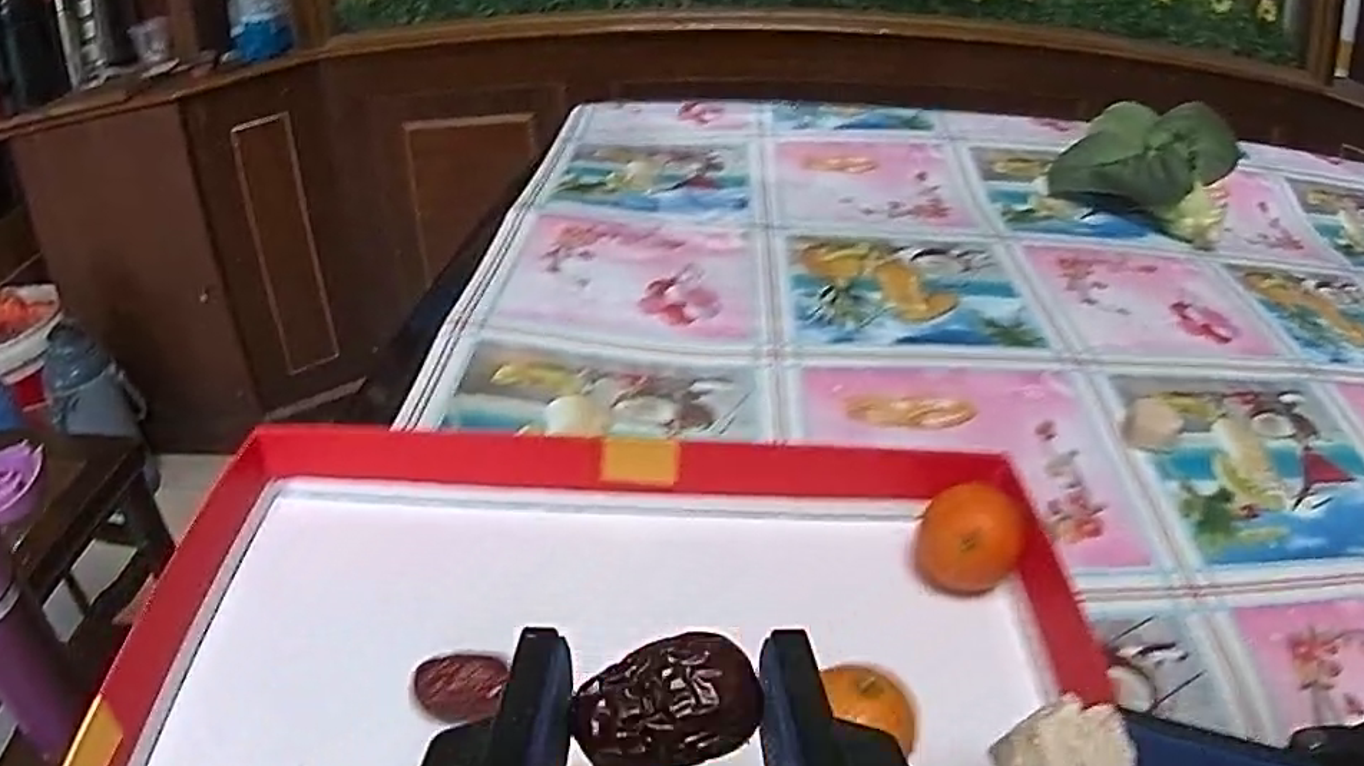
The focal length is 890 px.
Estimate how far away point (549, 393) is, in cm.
36.0
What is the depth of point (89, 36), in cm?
129.5
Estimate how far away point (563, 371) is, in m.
0.38
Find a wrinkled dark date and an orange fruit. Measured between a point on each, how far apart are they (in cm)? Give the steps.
Wrinkled dark date: pixel (676, 700), depth ≈ 11.3 cm
Orange fruit: pixel (972, 533), depth ≈ 24.9 cm
Offset in the image plane ≈ 8.9 cm
Depth offset = 24.9 - 11.3 = 13.6 cm
Total distance = √(offset in the image plane² + depth offset²) = √(8.9² + 13.6²) = 16.3 cm
